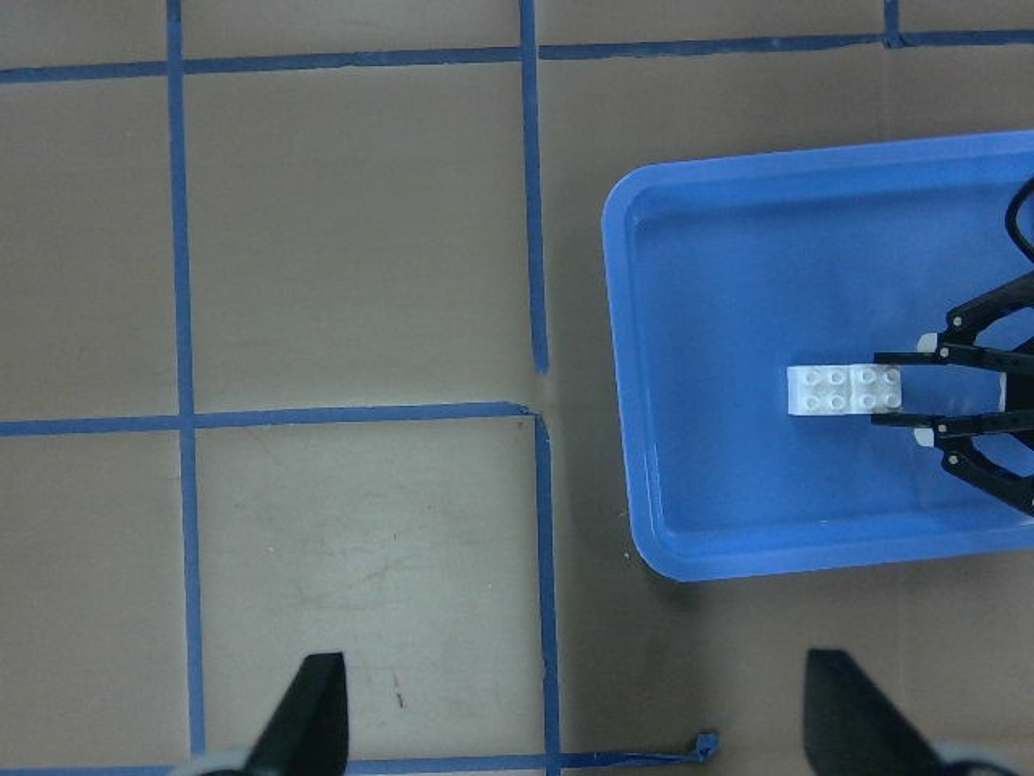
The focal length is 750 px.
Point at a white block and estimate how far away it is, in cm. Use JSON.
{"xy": [837, 388], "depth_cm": 48.6}
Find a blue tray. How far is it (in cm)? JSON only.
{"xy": [755, 265], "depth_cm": 50.6}
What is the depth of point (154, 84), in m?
0.512
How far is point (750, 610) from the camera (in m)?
0.508
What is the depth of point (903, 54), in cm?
50.7
